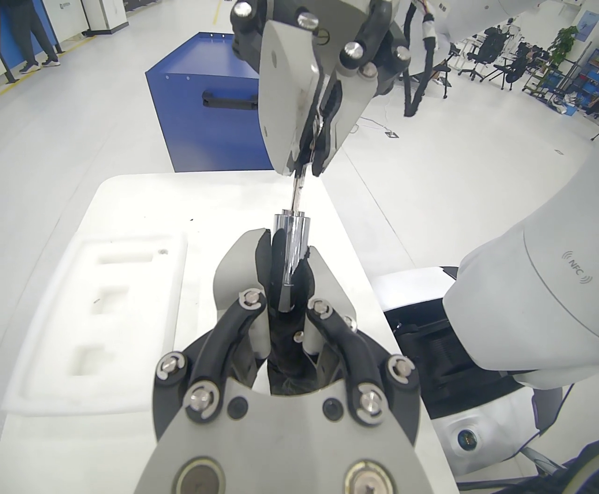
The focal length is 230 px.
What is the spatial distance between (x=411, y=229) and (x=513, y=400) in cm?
110.1

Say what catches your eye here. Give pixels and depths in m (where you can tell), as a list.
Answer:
- lock [292,234]: 0.117 m
- keyhole [294,214]: 0.119 m
- key [298,191]

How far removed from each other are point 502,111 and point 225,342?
547.9cm

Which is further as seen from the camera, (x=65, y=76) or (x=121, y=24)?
(x=121, y=24)

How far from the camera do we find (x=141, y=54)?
318.6 centimetres

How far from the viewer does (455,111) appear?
3.041 meters

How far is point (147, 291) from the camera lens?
0.367 m

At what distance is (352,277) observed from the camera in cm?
46.0

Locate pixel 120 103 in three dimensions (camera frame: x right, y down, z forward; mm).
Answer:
(-1691, -1502, 2152)

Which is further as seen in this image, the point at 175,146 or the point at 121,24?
the point at 121,24

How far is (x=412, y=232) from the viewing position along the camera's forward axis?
1.465 meters

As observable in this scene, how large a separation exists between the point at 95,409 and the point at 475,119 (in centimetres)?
446.4

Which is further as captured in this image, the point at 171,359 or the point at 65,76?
the point at 65,76

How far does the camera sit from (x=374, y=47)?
0.096 m

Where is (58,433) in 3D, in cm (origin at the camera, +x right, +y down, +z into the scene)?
(-29.8, 23.8, 25.3)

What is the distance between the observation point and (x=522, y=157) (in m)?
2.402

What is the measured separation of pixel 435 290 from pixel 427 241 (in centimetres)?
80.1

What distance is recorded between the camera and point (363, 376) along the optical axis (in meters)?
0.063
